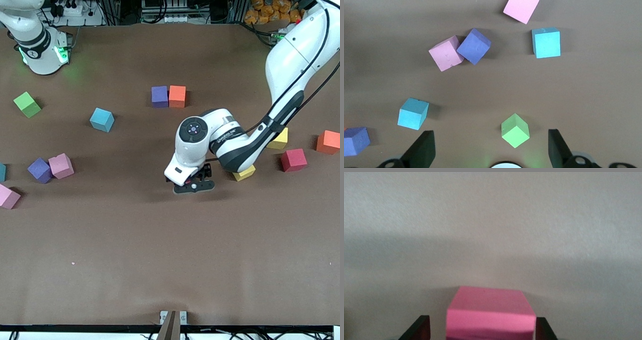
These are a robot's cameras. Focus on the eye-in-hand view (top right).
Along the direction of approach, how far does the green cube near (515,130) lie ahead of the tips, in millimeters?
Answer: 371 mm
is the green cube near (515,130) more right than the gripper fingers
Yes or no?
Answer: Yes
